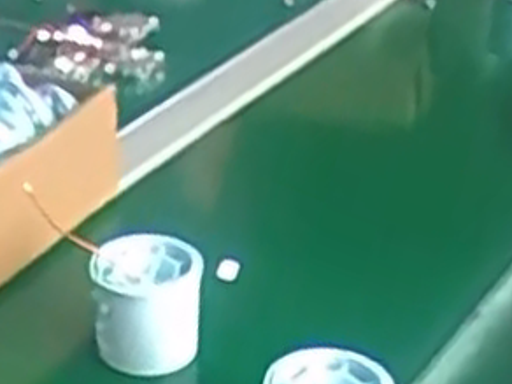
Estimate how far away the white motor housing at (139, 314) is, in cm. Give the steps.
Edges: (146, 233), (146, 377)
True size ≈ 7.5 cm
Size in pixels = 377 − 233 = 144 px
Focal length ≈ 1290 px
Depth = focal length × true size ÷ size in pixels = 1290 × 7.5 ÷ 144 = 67.2 cm
